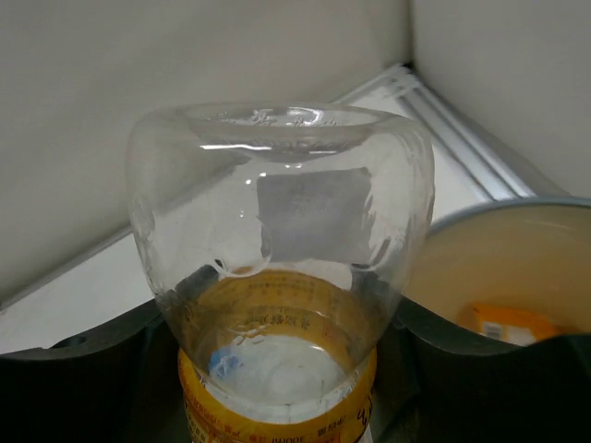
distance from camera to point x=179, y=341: 97mm
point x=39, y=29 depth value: 531mm
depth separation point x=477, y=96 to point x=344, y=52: 128mm
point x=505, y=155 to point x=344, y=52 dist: 353mm
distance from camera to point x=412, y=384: 69mm
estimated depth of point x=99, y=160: 722mm
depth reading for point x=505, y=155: 551mm
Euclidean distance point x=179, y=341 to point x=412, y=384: 61mm
